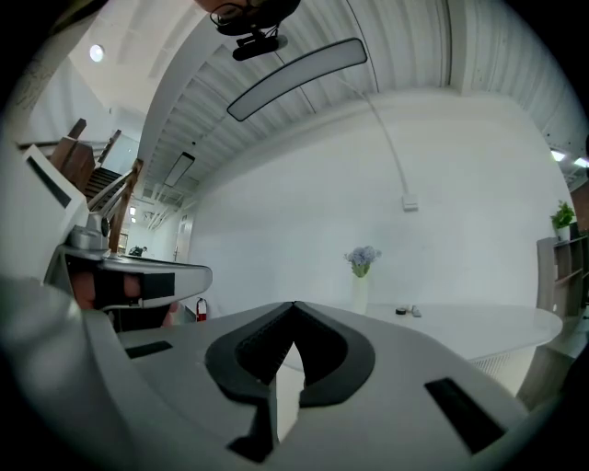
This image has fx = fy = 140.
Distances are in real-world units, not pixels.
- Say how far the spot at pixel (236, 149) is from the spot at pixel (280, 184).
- 1.28 m.
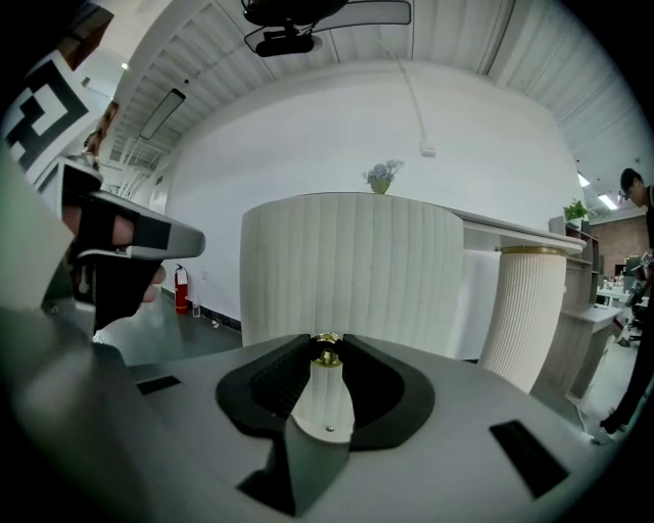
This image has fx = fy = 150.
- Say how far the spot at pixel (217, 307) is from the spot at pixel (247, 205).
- 0.92 m.
